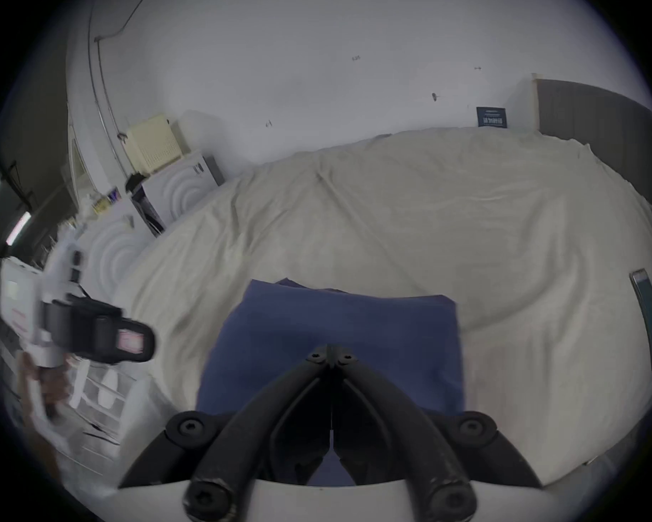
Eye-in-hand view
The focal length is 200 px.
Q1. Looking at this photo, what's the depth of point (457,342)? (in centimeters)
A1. Approximately 14 cm.

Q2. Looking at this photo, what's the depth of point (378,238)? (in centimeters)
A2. Approximately 29 cm.

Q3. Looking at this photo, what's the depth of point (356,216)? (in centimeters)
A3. Approximately 35 cm.

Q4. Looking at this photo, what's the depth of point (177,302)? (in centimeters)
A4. Approximately 33 cm.

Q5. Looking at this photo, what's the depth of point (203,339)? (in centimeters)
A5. Approximately 25 cm.

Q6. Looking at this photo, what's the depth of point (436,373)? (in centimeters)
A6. Approximately 13 cm.

